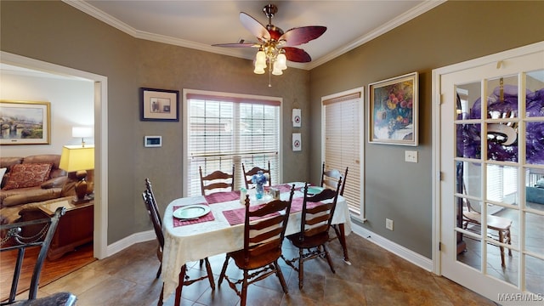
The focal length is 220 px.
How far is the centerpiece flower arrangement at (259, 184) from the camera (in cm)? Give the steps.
Endpoints: (257, 171), (263, 196)
Actual size ≈ 26.8 cm
Apparent size = √((263 - 257)² + (196 - 171)²) = 26 px
Depth = focal length · actual size / apparent size = 220 · 26.8 / 26 = 226.8 cm
